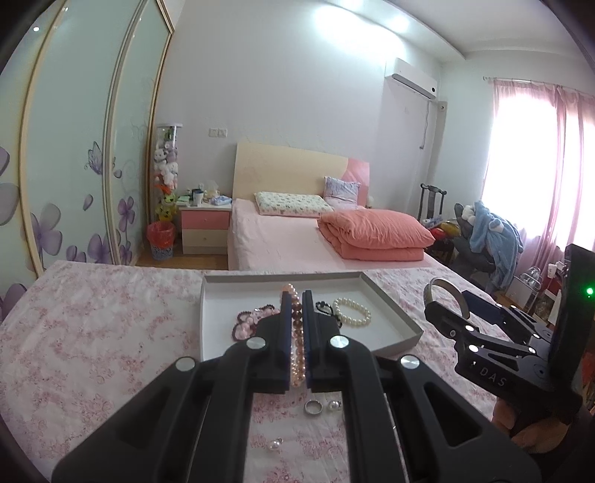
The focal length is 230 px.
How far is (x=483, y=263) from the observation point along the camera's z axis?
4.979ft

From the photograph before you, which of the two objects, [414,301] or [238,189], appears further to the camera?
[238,189]

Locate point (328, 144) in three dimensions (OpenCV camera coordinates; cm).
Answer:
(35.0, -106.2, 229.5)

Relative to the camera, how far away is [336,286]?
462mm

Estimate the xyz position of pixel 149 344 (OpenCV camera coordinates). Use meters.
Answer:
(-0.204, 0.143, 0.247)

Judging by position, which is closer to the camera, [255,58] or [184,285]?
[184,285]

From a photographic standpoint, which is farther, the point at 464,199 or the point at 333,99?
the point at 464,199

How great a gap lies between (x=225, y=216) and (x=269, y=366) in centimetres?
196.2

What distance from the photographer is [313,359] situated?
0.237 feet

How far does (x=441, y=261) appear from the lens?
230.5cm

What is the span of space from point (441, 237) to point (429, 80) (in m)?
2.15

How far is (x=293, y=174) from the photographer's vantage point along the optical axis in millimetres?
2244

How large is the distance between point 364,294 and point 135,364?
0.43m

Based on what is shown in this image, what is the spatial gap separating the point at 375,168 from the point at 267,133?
4.432ft

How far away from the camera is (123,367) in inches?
7.72

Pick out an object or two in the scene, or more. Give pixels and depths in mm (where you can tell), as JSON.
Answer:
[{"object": "white tray", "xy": [387, 308], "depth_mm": 397}, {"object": "pearl earring", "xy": [335, 405], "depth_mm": 211}, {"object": "silver ring", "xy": [313, 407]}, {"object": "white pearl bracelet", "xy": [351, 311]}, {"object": "pink pearl bracelet", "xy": [296, 334]}, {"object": "silver open bangle", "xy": [446, 294]}]

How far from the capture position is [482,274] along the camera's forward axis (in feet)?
5.17

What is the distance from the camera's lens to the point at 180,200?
1865 mm
